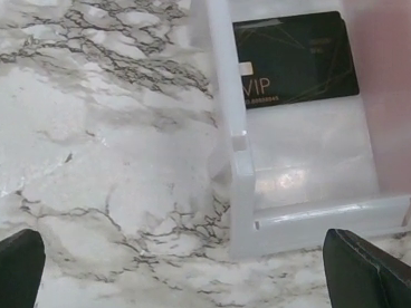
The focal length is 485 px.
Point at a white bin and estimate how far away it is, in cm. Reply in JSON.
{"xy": [239, 145], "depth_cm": 22.7}
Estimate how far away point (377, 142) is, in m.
0.310
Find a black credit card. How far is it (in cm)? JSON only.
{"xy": [295, 59], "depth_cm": 31.7}
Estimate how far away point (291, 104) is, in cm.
31.5
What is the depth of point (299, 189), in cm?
30.9
